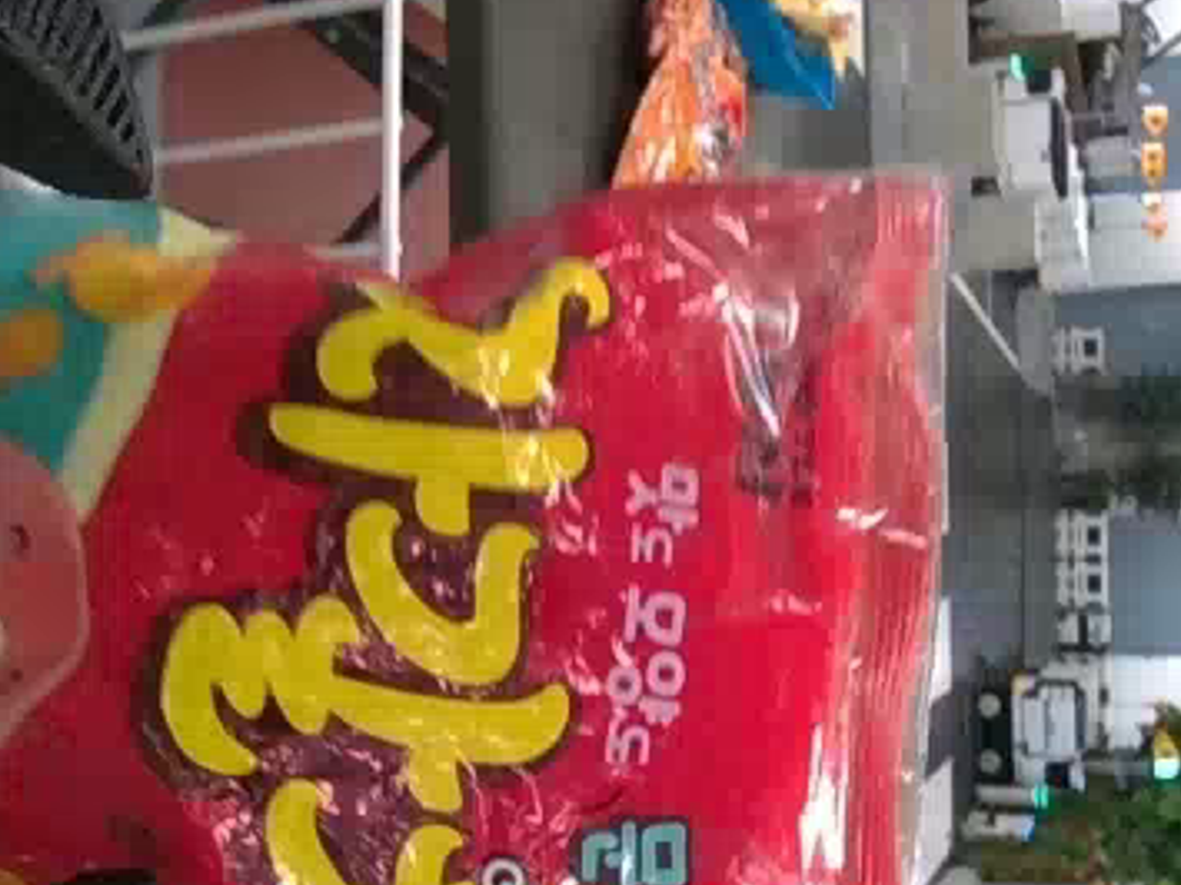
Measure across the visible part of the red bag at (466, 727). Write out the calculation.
Actual span ≈ 13.2 cm
Opposite edges: (21, 711), (909, 743)
Span in the image = √((909 - 21)² + (743 - 711)²) = 889 px
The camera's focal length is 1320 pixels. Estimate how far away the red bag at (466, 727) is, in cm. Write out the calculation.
Distance from the camera = focal length · actual span / span in the image = 1320 · 13.2 / 889 = 19.6 cm
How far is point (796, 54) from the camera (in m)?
1.388
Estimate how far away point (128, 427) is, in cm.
18.8
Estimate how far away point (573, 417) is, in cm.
19.0
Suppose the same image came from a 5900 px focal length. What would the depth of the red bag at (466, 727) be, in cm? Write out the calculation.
Distance from the camera = focal length · actual span / span in the image = 5900 · 13.2 / 889 = 87.6 cm
